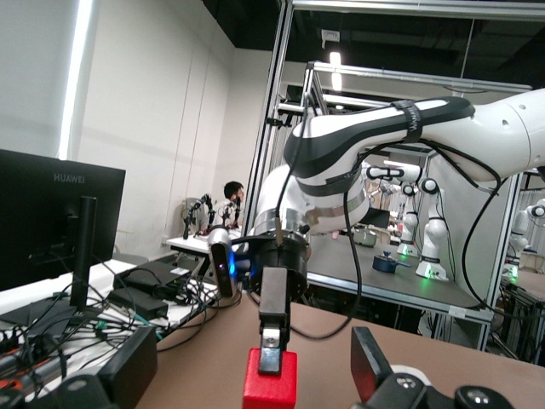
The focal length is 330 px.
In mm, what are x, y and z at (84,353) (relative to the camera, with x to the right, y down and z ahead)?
(-439, 334, 754)

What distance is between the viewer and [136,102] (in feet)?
11.31

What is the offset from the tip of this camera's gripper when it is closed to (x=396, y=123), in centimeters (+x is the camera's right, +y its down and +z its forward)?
(18.9, -18.7, 32.0)

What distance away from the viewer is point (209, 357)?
2.705ft

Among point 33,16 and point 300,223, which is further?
point 33,16

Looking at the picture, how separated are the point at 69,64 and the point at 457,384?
3.18 metres

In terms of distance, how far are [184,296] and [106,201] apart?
0.43 meters

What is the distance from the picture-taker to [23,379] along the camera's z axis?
2.010ft

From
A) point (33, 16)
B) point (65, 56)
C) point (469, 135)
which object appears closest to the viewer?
point (469, 135)

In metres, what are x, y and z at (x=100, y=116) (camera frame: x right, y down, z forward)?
(-1.603, -0.847, 3.012)

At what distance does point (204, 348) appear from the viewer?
86.4cm

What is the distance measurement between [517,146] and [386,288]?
1.61 metres

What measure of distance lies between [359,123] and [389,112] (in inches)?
1.94

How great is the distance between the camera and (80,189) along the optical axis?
96.1 cm

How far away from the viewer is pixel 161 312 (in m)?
1.02

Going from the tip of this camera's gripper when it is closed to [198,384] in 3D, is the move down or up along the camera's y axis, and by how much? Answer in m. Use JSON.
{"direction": "down", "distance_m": 0.318}

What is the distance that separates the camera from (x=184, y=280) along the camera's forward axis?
1.29 meters

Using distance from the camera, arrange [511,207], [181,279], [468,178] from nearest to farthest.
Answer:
[468,178] < [181,279] < [511,207]

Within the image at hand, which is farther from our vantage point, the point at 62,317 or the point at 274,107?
the point at 274,107

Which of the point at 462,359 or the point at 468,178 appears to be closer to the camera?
the point at 468,178

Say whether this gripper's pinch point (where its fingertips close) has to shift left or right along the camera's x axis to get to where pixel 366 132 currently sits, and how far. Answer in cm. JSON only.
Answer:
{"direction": "right", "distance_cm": 14.6}

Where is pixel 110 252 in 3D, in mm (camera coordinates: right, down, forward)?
(-601, 161, 1195)

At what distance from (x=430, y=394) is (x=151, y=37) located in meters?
4.11

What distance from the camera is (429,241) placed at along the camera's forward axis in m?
2.48

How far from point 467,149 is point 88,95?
10.388ft

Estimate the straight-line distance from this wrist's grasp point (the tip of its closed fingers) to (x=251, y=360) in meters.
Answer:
0.24

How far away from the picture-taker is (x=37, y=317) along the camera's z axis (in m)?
0.81
